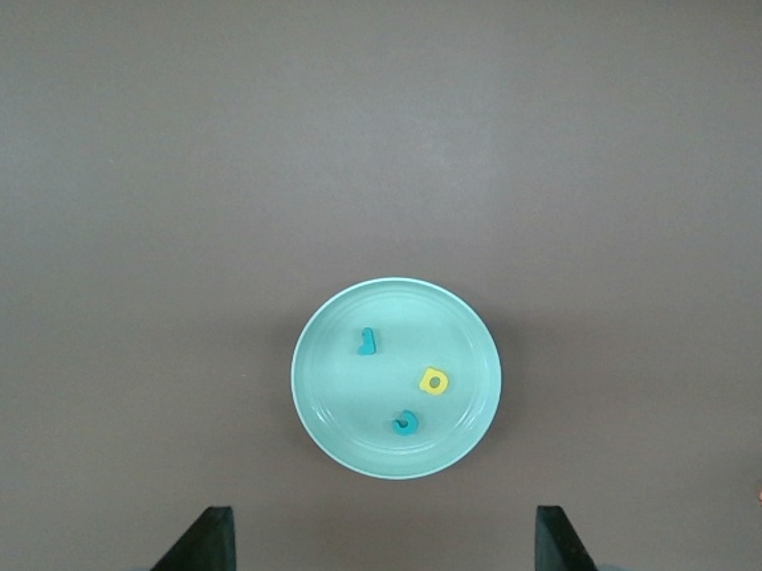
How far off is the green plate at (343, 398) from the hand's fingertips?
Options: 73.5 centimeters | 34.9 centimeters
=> 34.9 centimeters
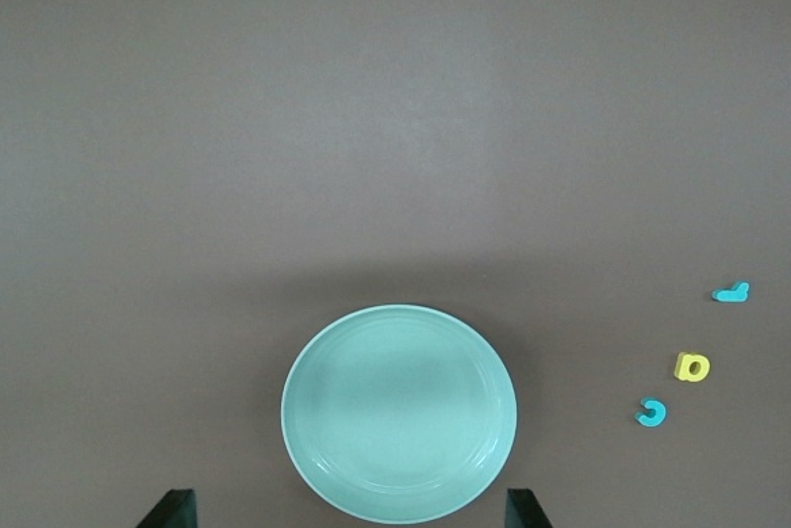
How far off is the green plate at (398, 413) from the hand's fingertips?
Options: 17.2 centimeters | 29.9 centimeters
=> 29.9 centimeters
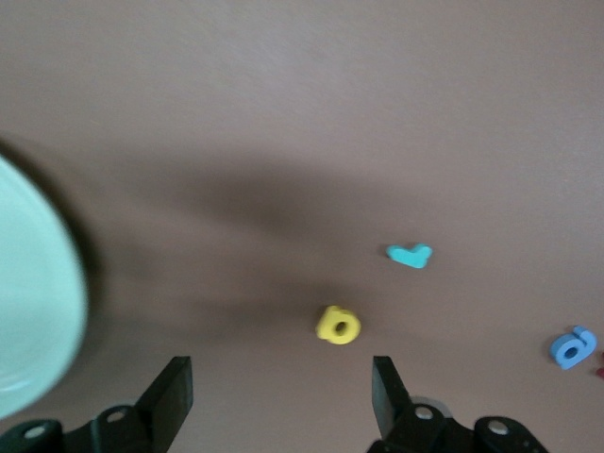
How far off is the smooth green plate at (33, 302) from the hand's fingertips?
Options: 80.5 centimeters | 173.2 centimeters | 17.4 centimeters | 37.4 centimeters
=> 17.4 centimeters
